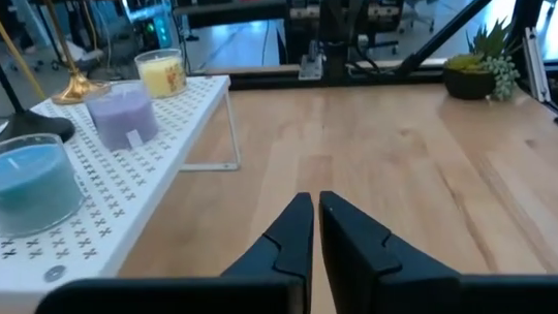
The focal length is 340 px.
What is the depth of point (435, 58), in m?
0.749
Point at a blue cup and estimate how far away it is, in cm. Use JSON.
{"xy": [24, 183], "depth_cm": 18.3}
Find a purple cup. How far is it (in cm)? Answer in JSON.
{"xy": [124, 119], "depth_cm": 27.1}
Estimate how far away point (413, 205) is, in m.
0.392
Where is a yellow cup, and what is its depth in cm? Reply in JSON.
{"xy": [162, 72], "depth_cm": 36.8}
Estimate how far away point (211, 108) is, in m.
0.360
